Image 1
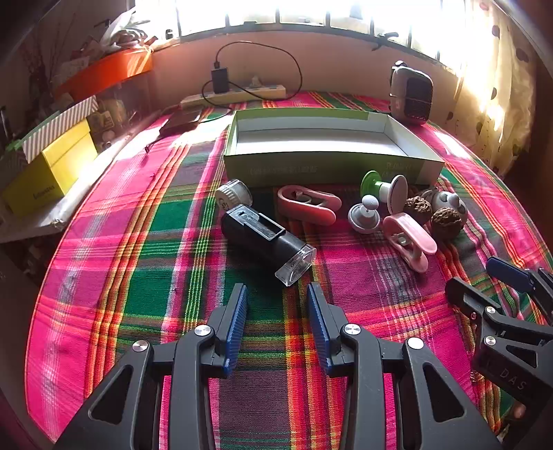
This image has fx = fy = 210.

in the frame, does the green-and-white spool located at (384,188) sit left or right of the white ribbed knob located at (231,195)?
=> right
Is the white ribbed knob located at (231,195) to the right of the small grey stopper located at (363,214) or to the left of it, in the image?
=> left
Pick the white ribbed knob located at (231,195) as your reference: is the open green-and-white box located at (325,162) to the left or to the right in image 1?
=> right
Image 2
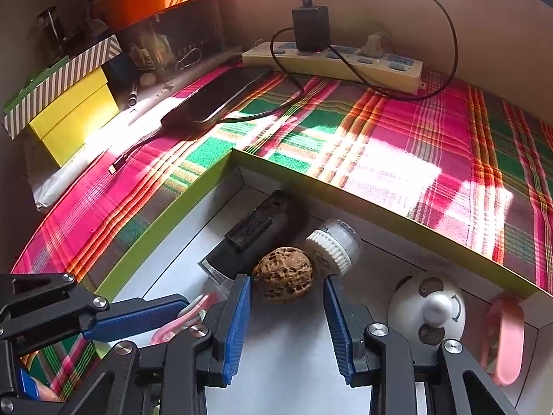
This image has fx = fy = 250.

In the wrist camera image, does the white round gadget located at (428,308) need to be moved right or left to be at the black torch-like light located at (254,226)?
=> left
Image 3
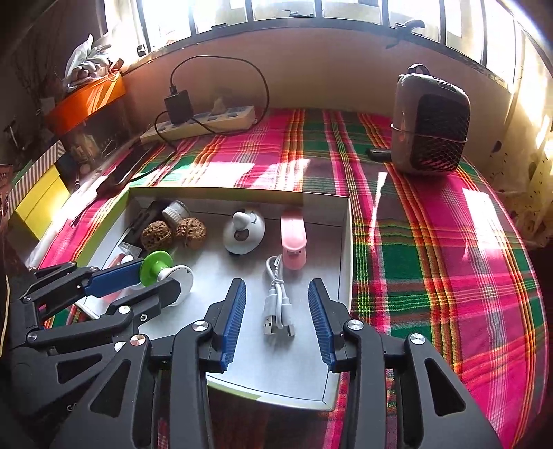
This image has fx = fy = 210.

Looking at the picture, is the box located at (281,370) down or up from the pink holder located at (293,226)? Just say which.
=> down
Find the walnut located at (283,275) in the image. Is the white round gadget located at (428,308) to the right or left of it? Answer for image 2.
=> right
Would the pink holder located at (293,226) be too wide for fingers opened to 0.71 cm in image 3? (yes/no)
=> yes
